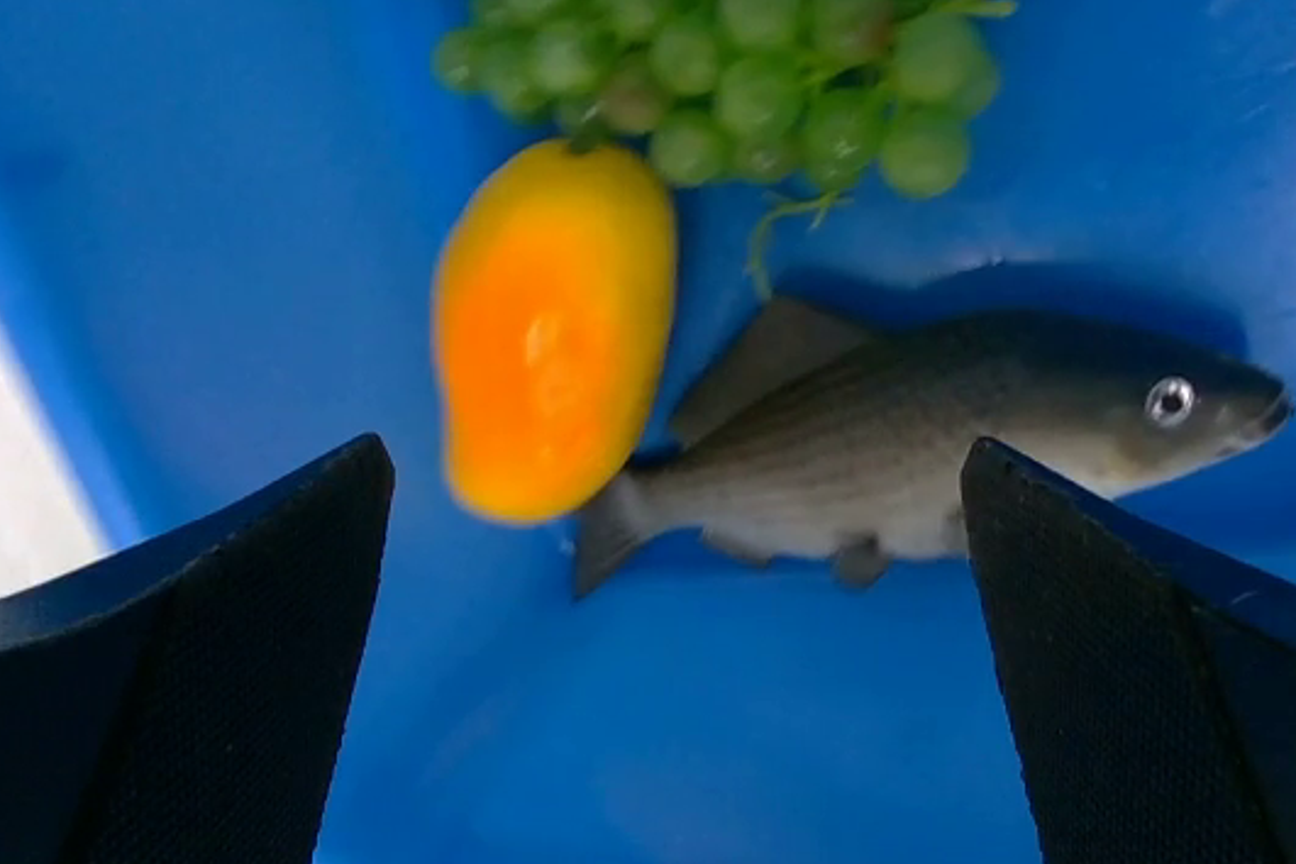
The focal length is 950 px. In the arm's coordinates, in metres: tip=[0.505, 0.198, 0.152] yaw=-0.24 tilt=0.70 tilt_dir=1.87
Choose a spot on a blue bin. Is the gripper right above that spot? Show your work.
Blue bin: pixel (128, 184)
Where the gripper would land: (821, 337)
Gap right in the picture ≈ -0.146 m
Gap up in the picture ≈ 0.041 m
Picture right, in the arm's axes = (cos(yaw), sin(yaw)) = (cos(-0.24), sin(-0.24)) = (0.971, -0.238)
Picture up, in the arm's axes = (-sin(yaw), cos(yaw)) = (0.238, 0.971)
Move = gap right * picture right + gap up * picture up = -0.146 * (0.971, -0.238) + 0.041 * (0.238, 0.971) = (-0.132, 0.075) m
New position = tip + move = (0.505, 0.198) + (-0.132, 0.075) = (0.373, 0.273) m
Distance to move = sqrt((-0.132)^2 + 0.075^2) = 0.152 m
Lined up (within 0.02 m)? 0.152 >= 0.02, so no
